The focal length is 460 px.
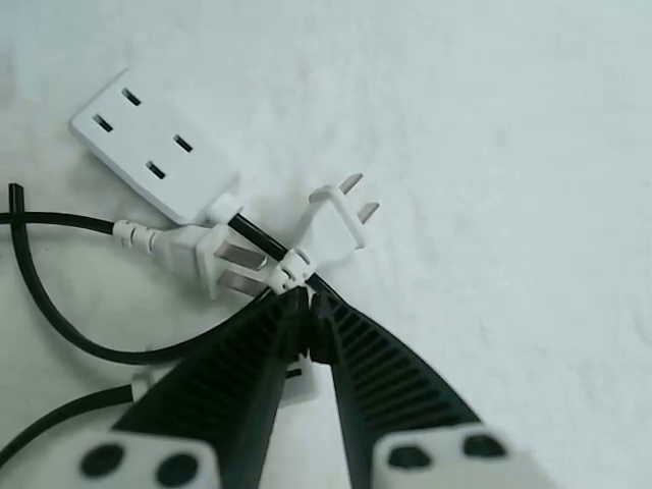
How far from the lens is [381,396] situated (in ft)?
0.30

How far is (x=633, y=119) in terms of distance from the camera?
7.14 inches

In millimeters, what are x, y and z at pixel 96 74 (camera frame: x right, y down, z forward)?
(-85, -61, 164)

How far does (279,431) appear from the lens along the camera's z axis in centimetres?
14.7

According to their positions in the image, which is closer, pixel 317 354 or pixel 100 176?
pixel 317 354

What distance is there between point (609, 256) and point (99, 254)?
0.591 ft

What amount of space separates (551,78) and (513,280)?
8.2 cm

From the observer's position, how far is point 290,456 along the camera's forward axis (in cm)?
14.7

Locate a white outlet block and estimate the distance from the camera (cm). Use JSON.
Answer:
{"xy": [153, 143], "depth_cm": 14.1}

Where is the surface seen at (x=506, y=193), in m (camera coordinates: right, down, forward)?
(0.064, -0.019, 0.171)

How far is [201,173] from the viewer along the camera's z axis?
0.471 feet

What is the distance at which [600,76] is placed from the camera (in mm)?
183

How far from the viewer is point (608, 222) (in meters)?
0.17

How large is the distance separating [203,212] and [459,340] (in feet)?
0.32

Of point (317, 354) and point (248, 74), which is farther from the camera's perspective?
point (248, 74)

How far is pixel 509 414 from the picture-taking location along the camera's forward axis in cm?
15.6

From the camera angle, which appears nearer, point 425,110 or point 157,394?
point 157,394

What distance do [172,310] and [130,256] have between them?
0.91 inches
